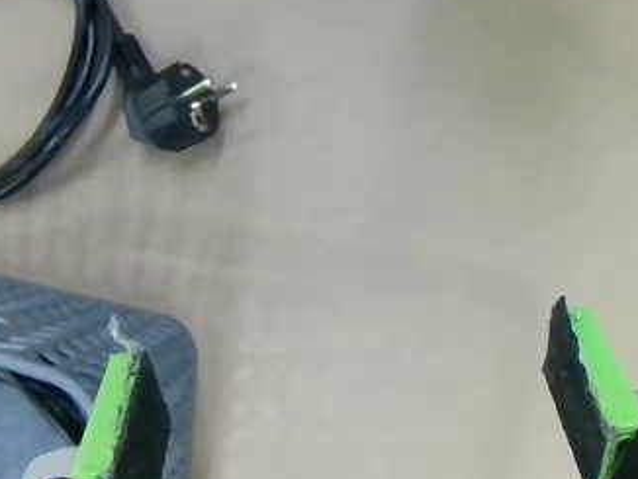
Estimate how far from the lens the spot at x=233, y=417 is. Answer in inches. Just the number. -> 13.6
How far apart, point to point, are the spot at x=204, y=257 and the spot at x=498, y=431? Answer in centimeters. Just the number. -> 16.4
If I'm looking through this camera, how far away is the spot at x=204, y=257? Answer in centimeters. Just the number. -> 33.9
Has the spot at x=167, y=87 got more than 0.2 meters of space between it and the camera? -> Yes.
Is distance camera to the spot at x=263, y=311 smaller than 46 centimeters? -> Yes.
